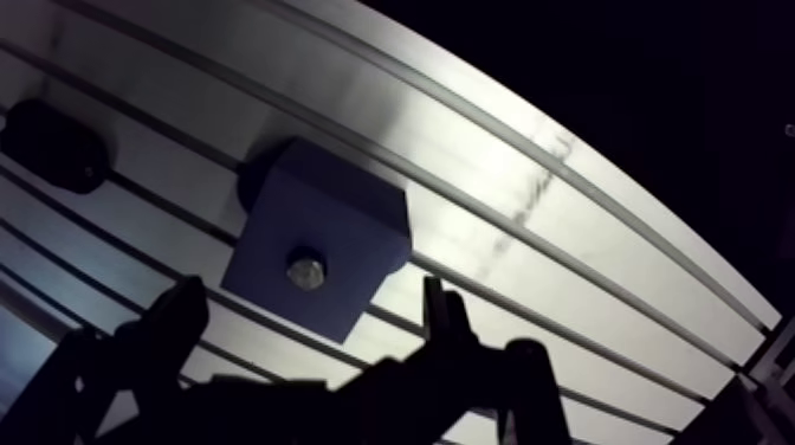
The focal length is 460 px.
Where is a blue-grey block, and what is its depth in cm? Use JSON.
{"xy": [329, 208], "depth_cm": 21.0}
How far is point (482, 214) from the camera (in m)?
0.294
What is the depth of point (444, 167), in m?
0.273
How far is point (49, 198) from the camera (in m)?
0.282
